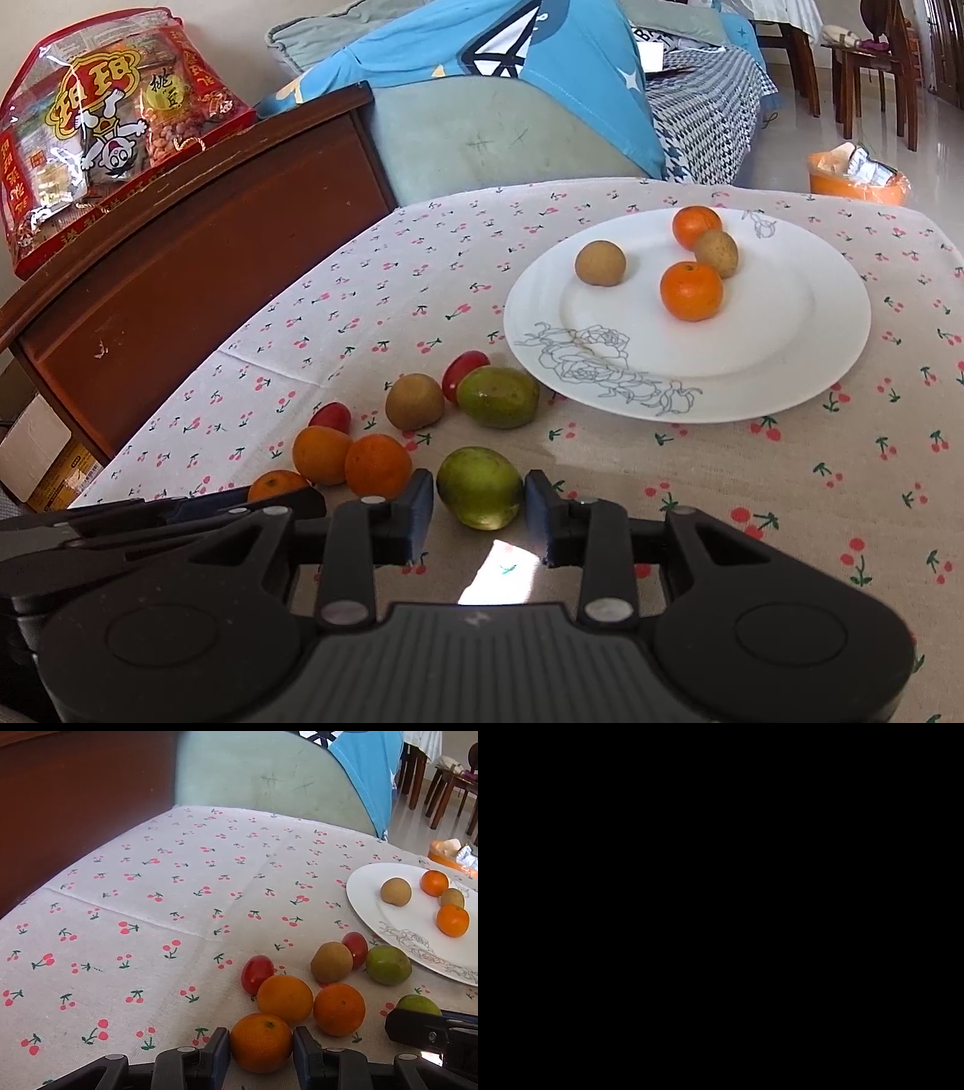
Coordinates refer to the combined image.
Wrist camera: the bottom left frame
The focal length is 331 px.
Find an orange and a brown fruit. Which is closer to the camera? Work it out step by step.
Orange: pixel (262, 1041), depth ≈ 13.8 cm
Brown fruit: pixel (331, 962), depth ≈ 20.6 cm
Comparison: 13.8 < 20.6
Closer: orange
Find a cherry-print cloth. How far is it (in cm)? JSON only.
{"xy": [131, 897], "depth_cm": 25.5}
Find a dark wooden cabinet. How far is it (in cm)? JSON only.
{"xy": [21, 805], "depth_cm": 21.1}
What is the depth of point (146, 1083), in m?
0.091
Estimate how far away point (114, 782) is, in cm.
31.9
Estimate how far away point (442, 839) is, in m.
1.724
